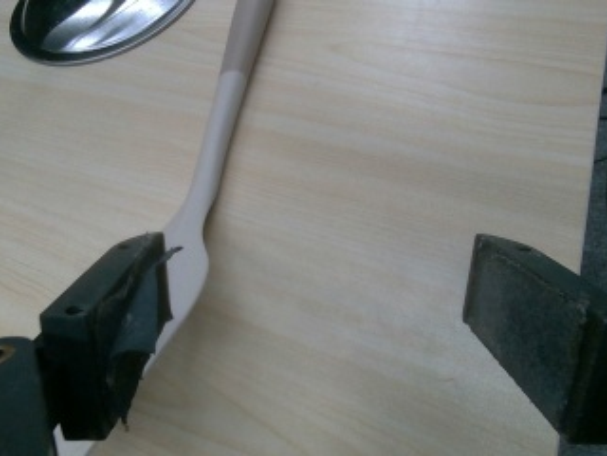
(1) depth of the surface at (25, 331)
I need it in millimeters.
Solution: 176 millimeters.
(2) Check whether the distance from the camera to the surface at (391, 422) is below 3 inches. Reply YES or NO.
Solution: NO.
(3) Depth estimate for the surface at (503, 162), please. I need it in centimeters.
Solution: 18.3 centimeters.
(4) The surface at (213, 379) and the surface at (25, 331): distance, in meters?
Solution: 0.093 meters.
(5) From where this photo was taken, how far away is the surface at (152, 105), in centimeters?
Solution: 23.0 centimeters.
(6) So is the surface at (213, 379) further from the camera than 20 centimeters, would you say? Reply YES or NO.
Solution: NO.
